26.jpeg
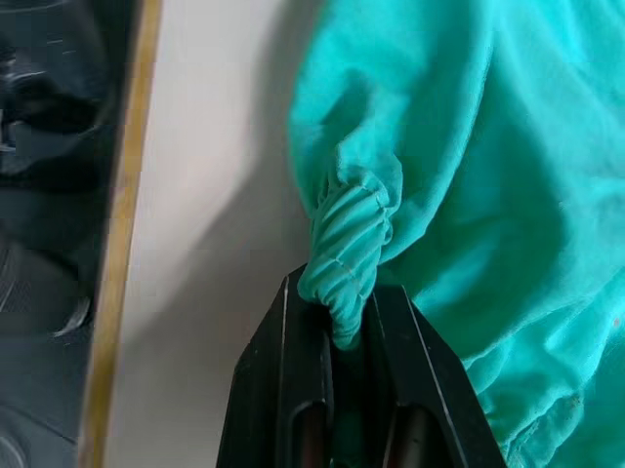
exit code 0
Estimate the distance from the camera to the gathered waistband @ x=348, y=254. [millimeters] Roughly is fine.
Depth: 70 mm.
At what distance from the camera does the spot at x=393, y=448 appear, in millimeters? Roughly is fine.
Depth: 61 mm.
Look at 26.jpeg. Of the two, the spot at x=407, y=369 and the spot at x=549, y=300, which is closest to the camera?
The spot at x=407, y=369 is closer to the camera.
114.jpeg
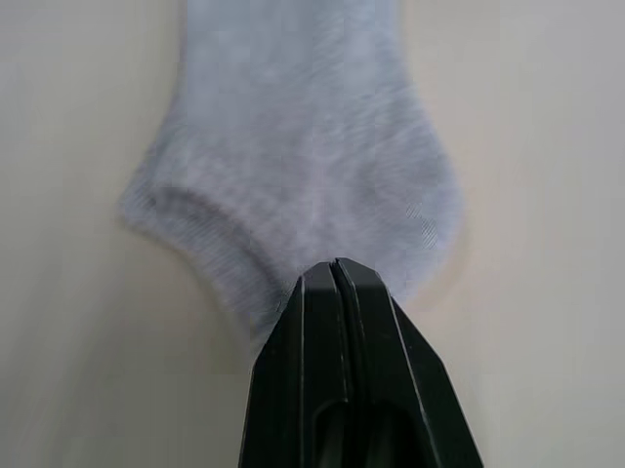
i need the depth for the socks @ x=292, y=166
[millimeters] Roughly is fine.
Roughly 111 mm.
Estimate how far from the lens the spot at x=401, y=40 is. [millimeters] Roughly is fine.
Maybe 140 mm.
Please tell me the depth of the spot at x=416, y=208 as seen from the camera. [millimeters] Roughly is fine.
Estimated at 109 mm.
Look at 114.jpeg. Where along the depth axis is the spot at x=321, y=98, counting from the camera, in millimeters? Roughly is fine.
It's roughly 124 mm from the lens.
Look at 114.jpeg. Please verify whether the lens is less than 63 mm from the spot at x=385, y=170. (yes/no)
no
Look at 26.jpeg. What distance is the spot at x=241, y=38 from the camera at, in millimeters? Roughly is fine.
About 115 mm from the camera.
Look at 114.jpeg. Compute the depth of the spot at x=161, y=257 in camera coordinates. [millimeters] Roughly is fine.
Estimated at 110 mm.
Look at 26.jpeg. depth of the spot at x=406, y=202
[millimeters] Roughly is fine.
Depth: 92 mm.
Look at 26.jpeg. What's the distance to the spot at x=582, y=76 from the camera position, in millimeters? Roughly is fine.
Looks like 120 mm.
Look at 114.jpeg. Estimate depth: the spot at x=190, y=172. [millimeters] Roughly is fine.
About 111 mm from the camera.
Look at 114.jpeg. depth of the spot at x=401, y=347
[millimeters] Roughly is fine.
The depth is 62 mm.
